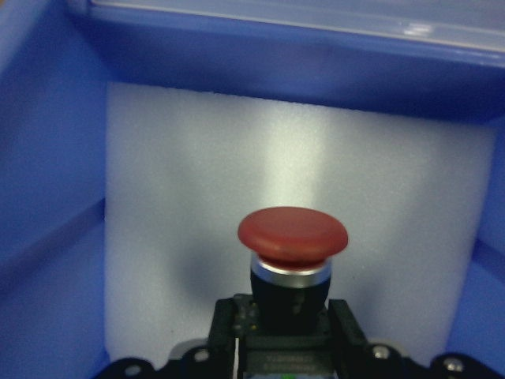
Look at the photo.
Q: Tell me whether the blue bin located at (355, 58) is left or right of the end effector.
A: right
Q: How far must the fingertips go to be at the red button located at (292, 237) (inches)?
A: 2.0 inches
